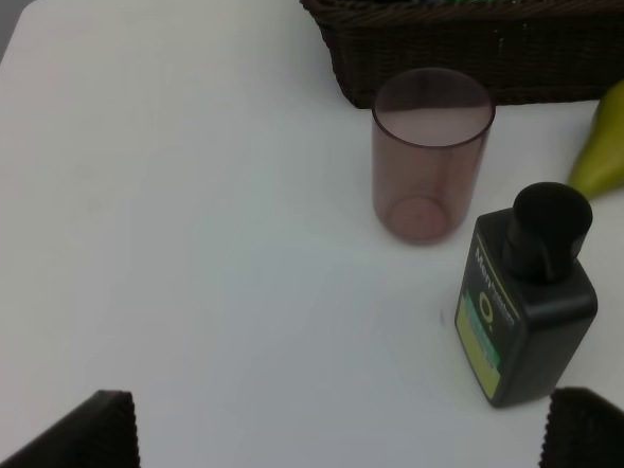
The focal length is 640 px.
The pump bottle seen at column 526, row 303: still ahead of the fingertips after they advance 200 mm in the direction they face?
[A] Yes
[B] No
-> B
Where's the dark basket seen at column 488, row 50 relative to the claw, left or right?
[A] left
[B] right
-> B
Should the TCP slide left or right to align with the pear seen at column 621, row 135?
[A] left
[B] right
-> B
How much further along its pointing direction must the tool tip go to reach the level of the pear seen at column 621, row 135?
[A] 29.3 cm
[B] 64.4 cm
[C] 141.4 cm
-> A
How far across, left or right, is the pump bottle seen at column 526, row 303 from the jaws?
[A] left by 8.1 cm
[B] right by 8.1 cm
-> B
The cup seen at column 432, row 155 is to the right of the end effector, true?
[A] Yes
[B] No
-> A
